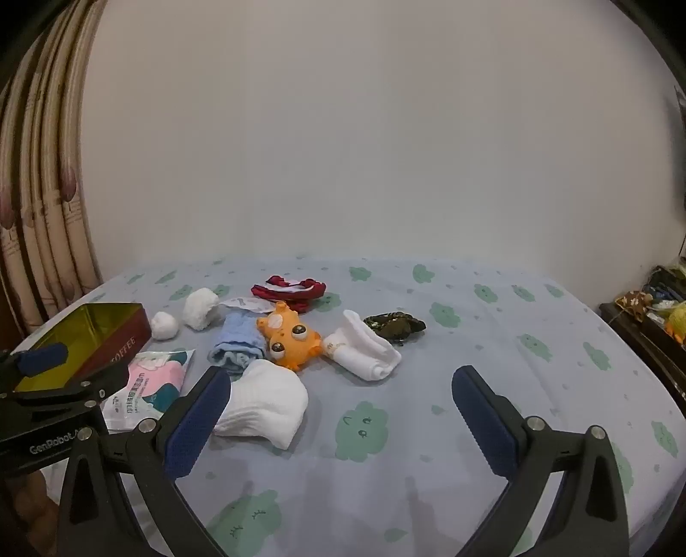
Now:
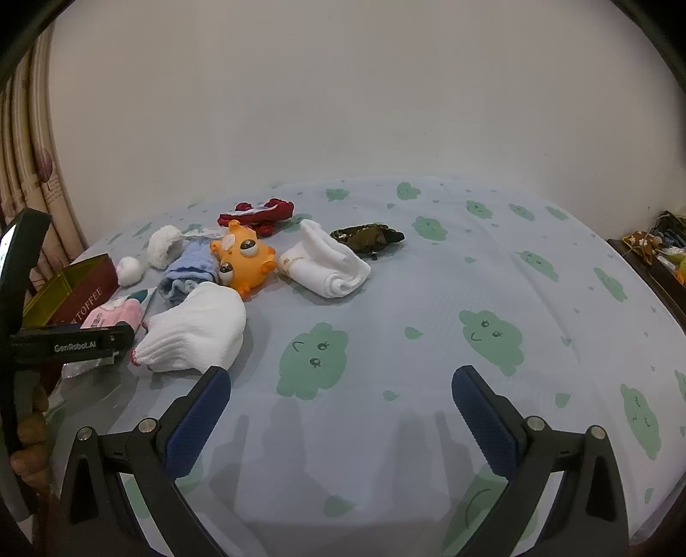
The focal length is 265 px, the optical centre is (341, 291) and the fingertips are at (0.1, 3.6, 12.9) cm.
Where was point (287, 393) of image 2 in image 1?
[343, 457]
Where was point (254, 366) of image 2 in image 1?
[312, 435]
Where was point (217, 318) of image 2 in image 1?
[286, 398]
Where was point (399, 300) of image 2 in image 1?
[424, 383]
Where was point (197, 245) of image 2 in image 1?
[239, 316]
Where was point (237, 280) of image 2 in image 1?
[287, 359]
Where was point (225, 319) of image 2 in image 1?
[293, 400]
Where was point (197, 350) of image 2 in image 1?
[270, 424]
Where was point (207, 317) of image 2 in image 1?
[277, 396]
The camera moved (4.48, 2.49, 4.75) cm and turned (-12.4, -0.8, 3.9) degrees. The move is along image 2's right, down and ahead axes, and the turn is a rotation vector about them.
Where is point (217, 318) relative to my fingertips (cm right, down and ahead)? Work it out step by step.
In image 1: (286, 398)
Lens distortion: too large to triangulate
Depth by eye ≈ 15.8 cm
Right of the camera ≈ -8.1 cm
Down from the camera ≈ 1.8 cm
From the fingertips = (right, down, depth) − fingertips = (-8.1, 1.8, 15.8) − (0.1, 3.6, 12.9) = (-8.2, -1.8, 2.9) cm
Between the fingers? no
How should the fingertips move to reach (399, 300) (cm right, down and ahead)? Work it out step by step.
In image 1: (424, 383)
Lens distortion: too large to triangulate
Depth by eye ≈ 21.2 cm
Right of the camera = (x − centre x) × depth / focal length = (399 − 341) × 21.2 / 265 = 4.6 cm
Down from the camera = (y − centre y) × depth / focal length = (300 − 291) × 21.2 / 265 = 0.7 cm
From the fingertips = (right, down, depth) − fingertips = (4.6, 0.7, 21.2) − (0.1, 3.6, 12.9) = (4.5, -2.9, 8.3) cm
Between the fingers? no
